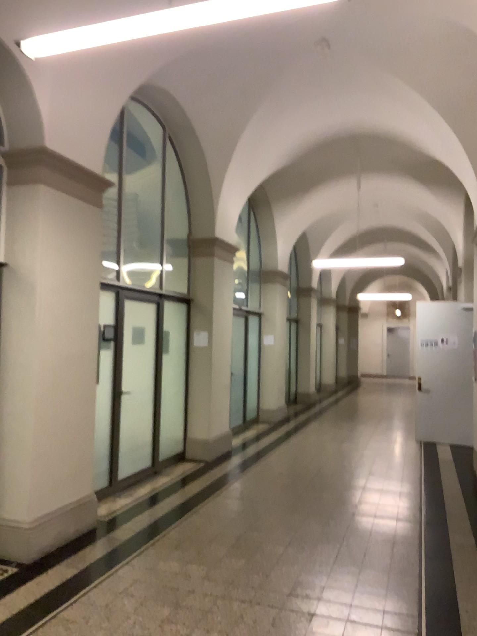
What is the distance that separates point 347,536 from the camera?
4.33m

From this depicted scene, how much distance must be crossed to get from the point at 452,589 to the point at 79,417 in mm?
3042

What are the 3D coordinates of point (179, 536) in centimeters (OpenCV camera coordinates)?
(-46, 177, 418)

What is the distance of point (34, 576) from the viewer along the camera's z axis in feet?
11.7

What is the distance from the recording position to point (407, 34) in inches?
178

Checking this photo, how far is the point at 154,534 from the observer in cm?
421

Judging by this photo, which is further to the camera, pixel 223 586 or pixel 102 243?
pixel 102 243

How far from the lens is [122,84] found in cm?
473

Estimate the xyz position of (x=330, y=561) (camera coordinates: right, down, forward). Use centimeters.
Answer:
(68, 183, 390)

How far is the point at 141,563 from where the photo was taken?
12.6 ft

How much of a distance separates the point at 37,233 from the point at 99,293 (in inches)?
34.4

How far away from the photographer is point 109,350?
488 centimetres

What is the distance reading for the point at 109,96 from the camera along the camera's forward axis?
15.2 ft

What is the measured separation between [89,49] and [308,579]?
14.0 feet

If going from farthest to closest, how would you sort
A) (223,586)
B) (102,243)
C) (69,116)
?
(102,243) > (69,116) > (223,586)

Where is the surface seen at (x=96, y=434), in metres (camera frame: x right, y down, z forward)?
(-1.27, 1.12, 4.80)

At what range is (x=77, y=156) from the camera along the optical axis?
443 cm

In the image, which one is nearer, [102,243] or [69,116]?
[69,116]

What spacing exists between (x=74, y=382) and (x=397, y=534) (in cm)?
291

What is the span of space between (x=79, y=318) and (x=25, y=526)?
163 centimetres

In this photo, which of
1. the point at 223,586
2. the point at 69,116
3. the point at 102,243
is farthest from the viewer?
the point at 102,243

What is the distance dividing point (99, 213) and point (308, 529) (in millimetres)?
3295
